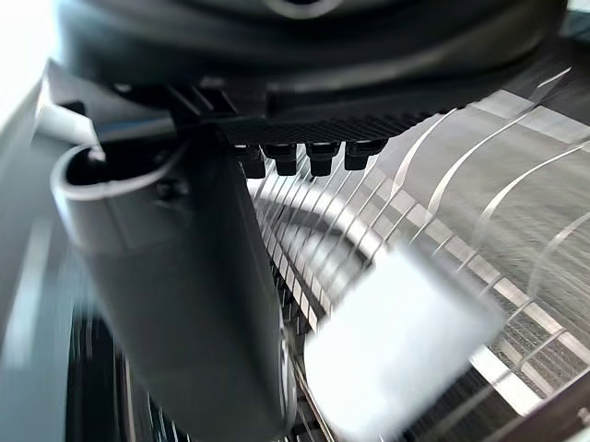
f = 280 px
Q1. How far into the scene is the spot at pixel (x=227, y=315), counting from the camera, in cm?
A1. Around 5.8 centimeters.

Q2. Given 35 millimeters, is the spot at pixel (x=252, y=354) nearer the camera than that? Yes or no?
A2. no

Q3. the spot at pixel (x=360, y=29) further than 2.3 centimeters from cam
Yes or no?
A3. yes

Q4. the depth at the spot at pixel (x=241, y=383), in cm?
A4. It's roughly 6.5 centimeters from the lens.

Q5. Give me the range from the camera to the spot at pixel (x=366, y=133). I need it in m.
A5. Looks like 0.078 meters.

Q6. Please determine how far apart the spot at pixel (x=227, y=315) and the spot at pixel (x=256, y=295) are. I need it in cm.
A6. About 0.8 centimeters.

